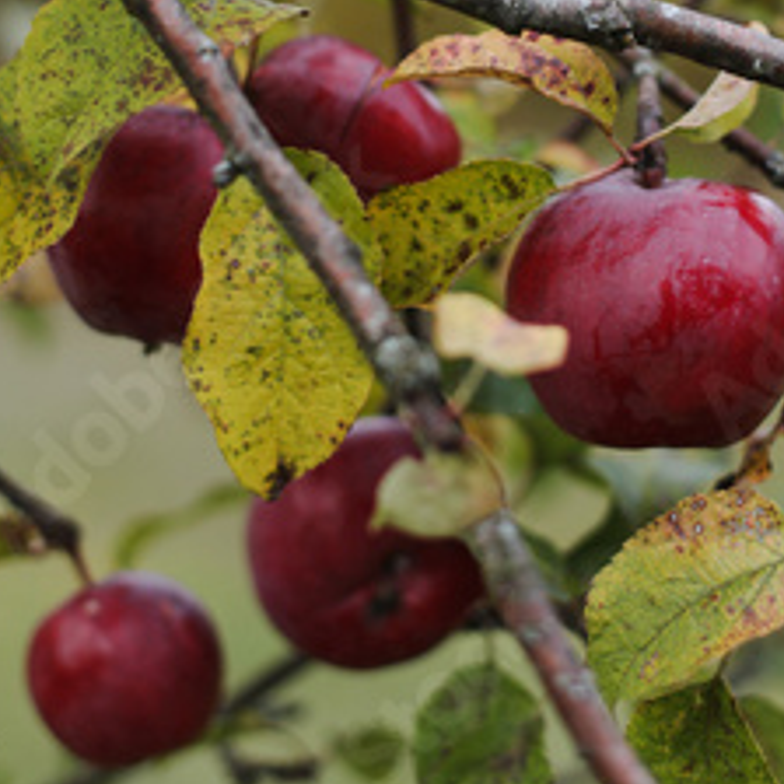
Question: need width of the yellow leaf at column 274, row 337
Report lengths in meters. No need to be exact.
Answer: About 0.04 meters across.

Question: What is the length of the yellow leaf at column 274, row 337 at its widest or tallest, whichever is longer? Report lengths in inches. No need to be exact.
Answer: Somewhere around 3 inches.

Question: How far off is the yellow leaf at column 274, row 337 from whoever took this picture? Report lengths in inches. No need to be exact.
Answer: It's 21 inches away.

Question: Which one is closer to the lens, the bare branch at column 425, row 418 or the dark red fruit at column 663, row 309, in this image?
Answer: The bare branch, it seems.

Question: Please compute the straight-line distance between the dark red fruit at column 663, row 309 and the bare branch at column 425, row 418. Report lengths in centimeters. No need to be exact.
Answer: Around 15 centimeters, point to point.

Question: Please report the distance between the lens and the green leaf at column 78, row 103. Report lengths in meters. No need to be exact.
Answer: Estimated at 0.57 meters.

